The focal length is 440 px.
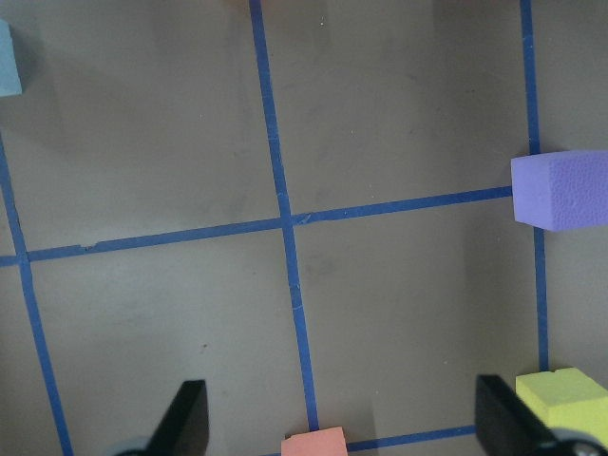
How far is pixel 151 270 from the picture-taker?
1.348ft

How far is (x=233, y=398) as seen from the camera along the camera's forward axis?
1.423ft

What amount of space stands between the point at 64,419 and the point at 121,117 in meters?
0.297

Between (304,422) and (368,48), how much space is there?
14.17 inches

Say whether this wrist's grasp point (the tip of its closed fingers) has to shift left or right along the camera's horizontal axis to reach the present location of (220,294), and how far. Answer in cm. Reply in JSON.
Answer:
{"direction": "left", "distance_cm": 9.2}

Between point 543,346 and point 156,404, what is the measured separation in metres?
0.387

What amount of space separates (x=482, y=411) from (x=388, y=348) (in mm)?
299

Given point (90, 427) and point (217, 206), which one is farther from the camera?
point (90, 427)

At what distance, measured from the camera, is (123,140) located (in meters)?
0.392

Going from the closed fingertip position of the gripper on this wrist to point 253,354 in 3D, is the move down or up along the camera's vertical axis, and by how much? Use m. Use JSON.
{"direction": "down", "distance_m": 0.065}

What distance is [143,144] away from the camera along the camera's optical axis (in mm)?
393

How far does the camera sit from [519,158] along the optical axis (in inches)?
15.64

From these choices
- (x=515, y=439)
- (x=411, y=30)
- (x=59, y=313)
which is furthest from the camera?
(x=59, y=313)

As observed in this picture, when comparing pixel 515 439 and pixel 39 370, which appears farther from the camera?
pixel 39 370

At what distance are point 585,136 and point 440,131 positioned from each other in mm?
138

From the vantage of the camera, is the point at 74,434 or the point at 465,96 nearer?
the point at 465,96

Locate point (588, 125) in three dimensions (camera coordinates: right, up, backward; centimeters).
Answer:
(26.2, 9.5, -40.8)

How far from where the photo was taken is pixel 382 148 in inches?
15.85

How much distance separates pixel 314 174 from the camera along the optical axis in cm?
40.4

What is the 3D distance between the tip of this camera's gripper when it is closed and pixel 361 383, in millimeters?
296

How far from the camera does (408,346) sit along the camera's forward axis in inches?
17.05

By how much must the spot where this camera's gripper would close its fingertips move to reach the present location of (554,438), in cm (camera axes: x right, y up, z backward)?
(5.2, 0.4, 4.8)

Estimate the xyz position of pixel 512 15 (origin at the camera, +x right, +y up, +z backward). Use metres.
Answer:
(0.183, 0.188, -0.390)

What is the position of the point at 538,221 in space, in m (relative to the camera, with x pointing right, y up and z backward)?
(0.197, 0.005, -0.375)

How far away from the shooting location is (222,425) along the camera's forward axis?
0.438 m

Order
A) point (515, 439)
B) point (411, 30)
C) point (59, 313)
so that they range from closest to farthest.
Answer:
point (515, 439) < point (411, 30) < point (59, 313)

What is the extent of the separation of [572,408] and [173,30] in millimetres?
479
